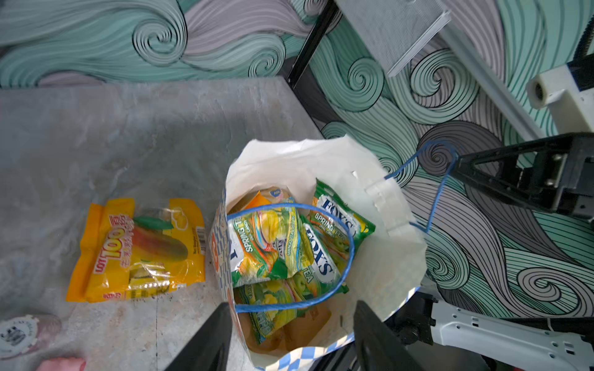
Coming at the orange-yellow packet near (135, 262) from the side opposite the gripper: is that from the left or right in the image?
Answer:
Left
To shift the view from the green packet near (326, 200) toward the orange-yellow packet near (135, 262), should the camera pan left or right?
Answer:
Left
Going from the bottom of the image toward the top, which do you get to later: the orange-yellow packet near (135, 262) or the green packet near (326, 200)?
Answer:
The green packet
